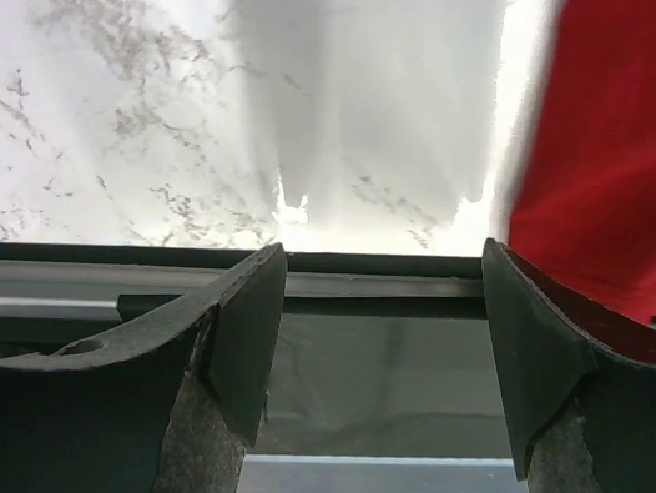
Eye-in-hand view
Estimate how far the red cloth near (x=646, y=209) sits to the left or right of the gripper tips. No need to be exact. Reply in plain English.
Taken left-right from the claw, the red cloth near (x=646, y=209) is located 8 centimeters right.
